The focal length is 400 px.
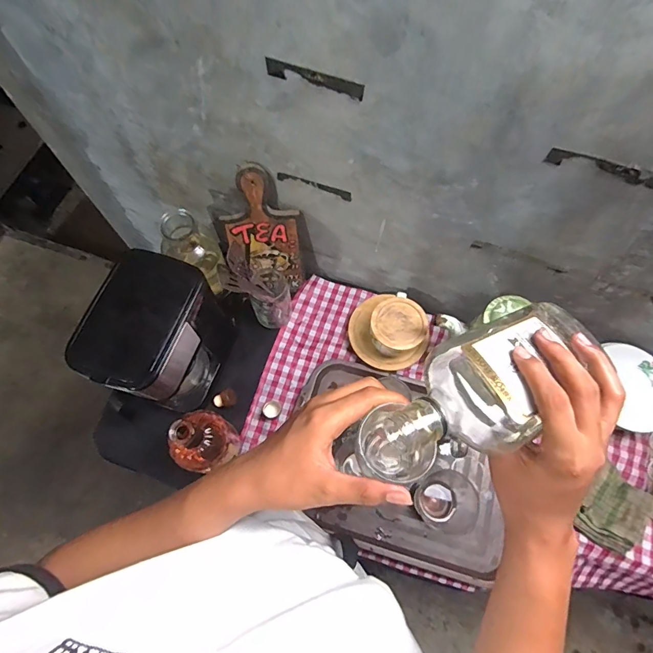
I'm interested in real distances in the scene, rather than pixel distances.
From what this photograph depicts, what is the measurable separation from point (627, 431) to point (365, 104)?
71.3 centimetres

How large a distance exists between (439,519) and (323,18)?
27.71 inches

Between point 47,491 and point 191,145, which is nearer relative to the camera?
point 191,145

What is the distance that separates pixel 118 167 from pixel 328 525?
786 millimetres

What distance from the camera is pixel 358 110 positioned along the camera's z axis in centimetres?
50.0

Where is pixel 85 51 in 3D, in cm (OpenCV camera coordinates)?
(-33.6, -38.4, 56.2)

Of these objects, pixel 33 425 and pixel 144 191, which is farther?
pixel 33 425

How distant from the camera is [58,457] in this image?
1.384 metres

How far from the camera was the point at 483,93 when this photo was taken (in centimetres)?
42.4

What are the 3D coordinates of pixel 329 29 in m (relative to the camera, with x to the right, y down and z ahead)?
(0.003, -0.309, 0.420)

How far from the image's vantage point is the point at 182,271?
0.574 meters

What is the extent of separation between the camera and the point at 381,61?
17.11 inches

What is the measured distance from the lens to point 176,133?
648mm

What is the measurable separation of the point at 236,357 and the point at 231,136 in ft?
1.340

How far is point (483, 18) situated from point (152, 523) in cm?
53.1

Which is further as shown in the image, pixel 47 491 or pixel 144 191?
pixel 47 491

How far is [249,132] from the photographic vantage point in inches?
23.21

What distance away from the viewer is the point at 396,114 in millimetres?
485

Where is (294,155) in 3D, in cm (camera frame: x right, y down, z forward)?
(-4.8, -25.8, 60.9)

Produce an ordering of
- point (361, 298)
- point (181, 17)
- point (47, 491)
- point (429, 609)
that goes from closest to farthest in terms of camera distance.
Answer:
point (181, 17)
point (361, 298)
point (429, 609)
point (47, 491)

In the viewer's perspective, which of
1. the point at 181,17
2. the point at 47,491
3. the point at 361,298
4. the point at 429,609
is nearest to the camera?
the point at 181,17

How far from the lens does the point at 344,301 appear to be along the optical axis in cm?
86.2

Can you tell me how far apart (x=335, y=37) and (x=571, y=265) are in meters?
0.460
